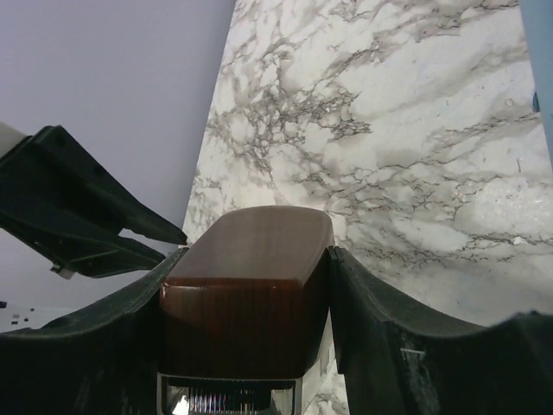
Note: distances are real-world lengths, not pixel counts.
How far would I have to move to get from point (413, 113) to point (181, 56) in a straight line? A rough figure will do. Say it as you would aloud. sixty-six centimetres
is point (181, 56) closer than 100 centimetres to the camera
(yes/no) yes
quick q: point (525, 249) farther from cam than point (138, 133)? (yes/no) no
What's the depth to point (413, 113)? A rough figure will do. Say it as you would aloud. thirty-four centimetres
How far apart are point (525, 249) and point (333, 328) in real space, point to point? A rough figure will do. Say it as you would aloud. twenty centimetres
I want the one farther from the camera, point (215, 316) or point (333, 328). point (333, 328)
